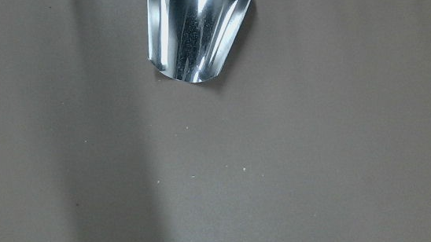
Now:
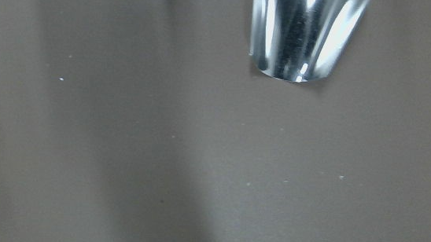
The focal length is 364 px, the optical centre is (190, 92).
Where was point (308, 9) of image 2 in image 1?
[199, 14]
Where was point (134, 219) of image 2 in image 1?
[51, 225]
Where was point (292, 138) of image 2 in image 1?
[198, 136]
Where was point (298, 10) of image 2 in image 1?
[190, 15]
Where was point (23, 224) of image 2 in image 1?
out of view
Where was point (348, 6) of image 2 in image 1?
[234, 9]
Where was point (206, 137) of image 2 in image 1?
[117, 139]
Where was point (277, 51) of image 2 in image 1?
[174, 54]
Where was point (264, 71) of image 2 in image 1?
[166, 74]
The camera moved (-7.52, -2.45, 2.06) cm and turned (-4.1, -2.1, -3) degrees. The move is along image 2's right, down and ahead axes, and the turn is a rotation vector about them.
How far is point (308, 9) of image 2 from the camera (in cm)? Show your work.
Same point in image 1: (199, 14)
Lens distortion: small
Without the rotation = (199, 14) rotated by (4.1, 2.1, 3) degrees = (217, -13)
Shift in x = 217 - 308 = -91 px
Pixels from centre = 217 - 190 = 27 px
Depth = (focal length · move right - pixels from centre · move ahead) / shift = (364 · (-7.52) - 27 · 2.06) / (-91) = (-2737.28 - 55.62) / (-91) = -2792.9 / (-91) = 30.7 cm
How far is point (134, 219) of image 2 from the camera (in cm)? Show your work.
Same point in image 1: (51, 225)
Lens distortion: small
Without the rotation = (51, 225) rotated by (4.1, 2.1, 3) degrees = (63, 188)
Shift in x = 63 - 134 = -71 px
Pixels from centre = 63 - 190 = -127 px
Depth = (focal length · move right - pixels from centre · move ahead) / shift = (364 · (-7.52) - (-127) · 2.06) / (-71) = (-2737.28 - (-261.62)) / (-71) = -2475.66 / (-71) = 34.9 cm
